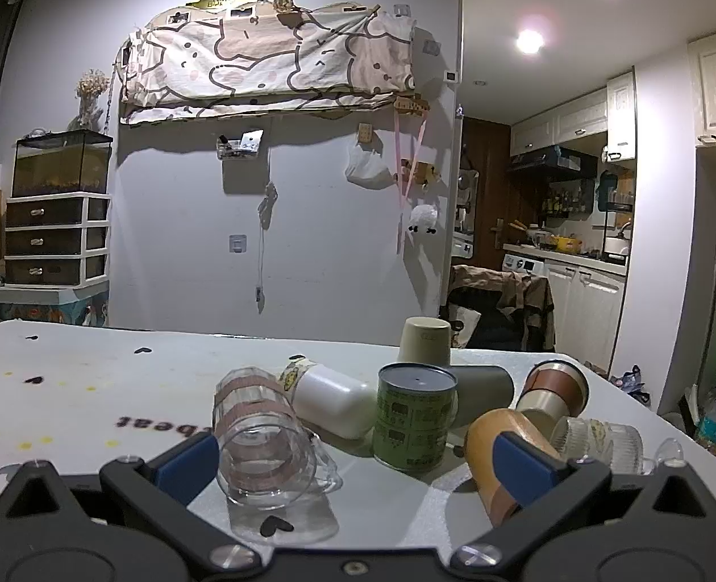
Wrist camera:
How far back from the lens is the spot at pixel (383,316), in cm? The spot at pixel (383,316) sits about 136 centimeters away.
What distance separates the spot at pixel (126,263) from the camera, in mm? That's 1283 millimeters.
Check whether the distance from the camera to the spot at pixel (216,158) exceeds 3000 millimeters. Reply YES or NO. NO.
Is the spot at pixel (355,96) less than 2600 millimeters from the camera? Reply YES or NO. YES.
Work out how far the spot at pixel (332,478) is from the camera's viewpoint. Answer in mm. Roughly 341 millimeters from the viewpoint.
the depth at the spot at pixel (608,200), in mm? Around 2104 millimeters.
